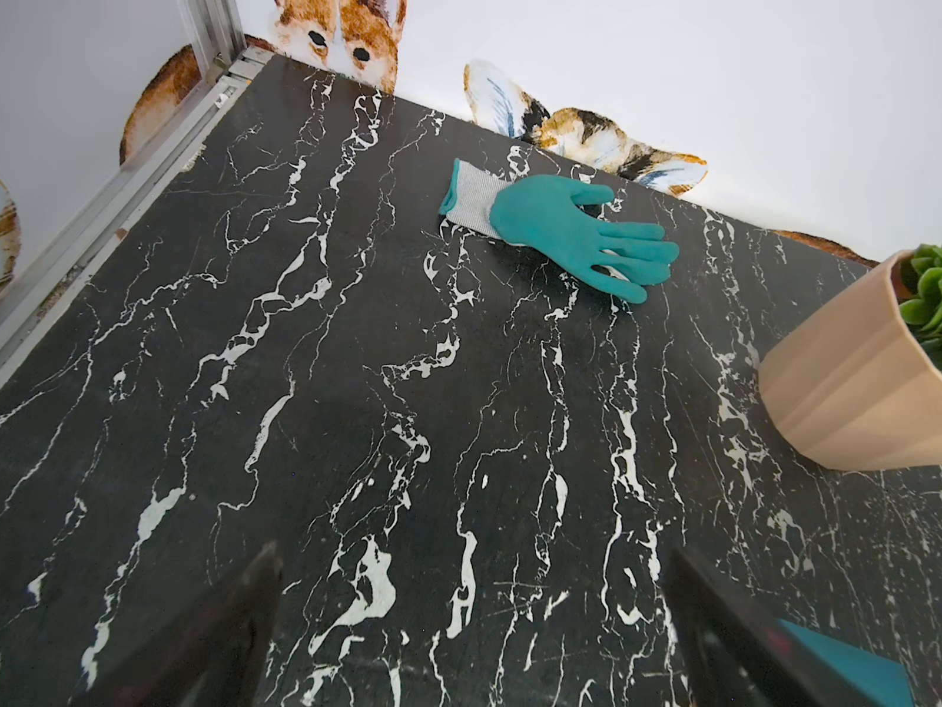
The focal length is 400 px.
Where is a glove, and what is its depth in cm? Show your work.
Location: (527, 212)
Opposite edges: (454, 169), (668, 268)
Size in the image = √((668 - 454)² + (268 - 169)²) = 236 px
Actual size ≈ 21.5 cm
Distance from the camera = focal length · actual size / size in the image = 400 · 21.5 / 236 = 36.4 cm
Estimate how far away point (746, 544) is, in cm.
28.5
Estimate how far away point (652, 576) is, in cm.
26.1
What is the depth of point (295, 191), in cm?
33.8
